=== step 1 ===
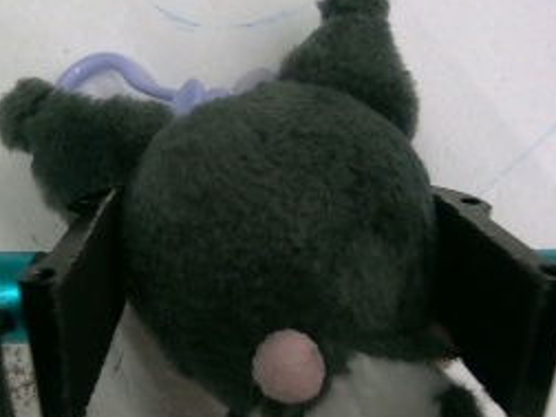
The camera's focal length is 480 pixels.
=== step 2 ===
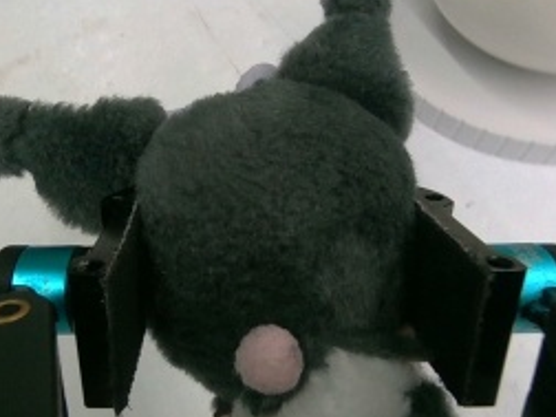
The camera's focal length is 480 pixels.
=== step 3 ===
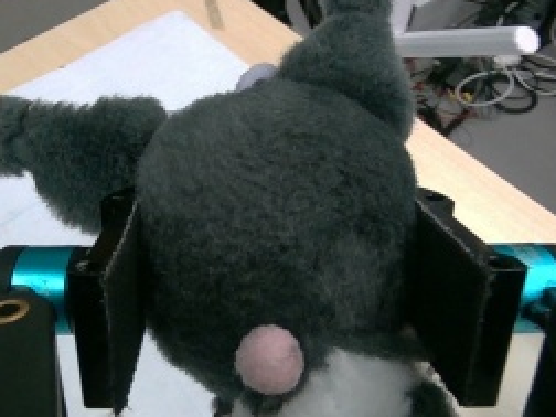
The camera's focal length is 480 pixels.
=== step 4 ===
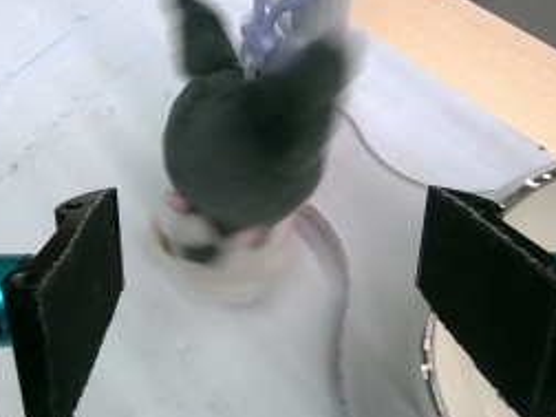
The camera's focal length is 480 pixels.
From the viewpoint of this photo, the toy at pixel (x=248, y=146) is 148 millimeters away.
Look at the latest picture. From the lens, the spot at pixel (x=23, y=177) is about 258 millimeters away.
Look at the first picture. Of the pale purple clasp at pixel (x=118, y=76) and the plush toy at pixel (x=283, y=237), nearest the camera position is the plush toy.
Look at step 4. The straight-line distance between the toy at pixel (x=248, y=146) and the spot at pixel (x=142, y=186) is 124 millimeters.
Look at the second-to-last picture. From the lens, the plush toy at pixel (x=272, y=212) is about 77 millimeters away.
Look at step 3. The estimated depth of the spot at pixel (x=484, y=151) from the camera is 1206 millimeters.
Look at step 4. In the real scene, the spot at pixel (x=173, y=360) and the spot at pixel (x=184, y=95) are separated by 123 millimeters, point to point.
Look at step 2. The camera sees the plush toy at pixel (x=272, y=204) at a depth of 76 millimeters.
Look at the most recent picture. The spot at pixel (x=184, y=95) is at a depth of 162 millimeters.
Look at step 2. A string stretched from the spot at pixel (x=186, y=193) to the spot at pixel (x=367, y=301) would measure 35 millimeters.
